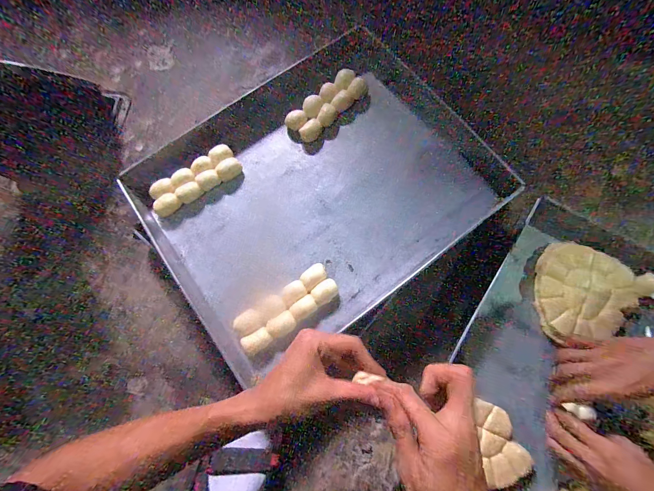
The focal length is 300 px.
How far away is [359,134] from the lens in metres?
0.538

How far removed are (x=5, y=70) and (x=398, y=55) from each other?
56.5 centimetres

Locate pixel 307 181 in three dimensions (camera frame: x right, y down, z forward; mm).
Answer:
(-34, -111, 518)

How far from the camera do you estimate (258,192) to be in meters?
0.518

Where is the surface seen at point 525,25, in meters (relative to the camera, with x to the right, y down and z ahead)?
(0.293, -0.324, 0.437)

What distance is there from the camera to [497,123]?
478 millimetres

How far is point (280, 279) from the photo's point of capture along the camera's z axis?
0.486 m

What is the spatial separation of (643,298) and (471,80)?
450 mm

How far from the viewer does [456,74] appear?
493 mm

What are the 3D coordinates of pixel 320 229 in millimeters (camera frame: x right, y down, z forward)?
(-10, -26, 500)

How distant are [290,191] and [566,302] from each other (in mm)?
490

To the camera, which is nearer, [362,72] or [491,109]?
[491,109]

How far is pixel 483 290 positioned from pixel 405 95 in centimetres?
36.0

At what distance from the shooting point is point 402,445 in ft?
0.819

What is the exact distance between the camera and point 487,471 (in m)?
0.426

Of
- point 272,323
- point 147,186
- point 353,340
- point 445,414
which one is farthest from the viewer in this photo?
point 147,186

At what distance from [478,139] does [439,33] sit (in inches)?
7.37

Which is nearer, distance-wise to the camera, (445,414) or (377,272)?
(445,414)

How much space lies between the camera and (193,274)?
486mm

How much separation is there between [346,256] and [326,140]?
21.6 centimetres

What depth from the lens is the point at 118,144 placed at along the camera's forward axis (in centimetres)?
57.2

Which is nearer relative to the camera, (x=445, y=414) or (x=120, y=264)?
(x=445, y=414)

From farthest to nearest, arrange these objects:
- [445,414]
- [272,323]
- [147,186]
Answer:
1. [147,186]
2. [272,323]
3. [445,414]
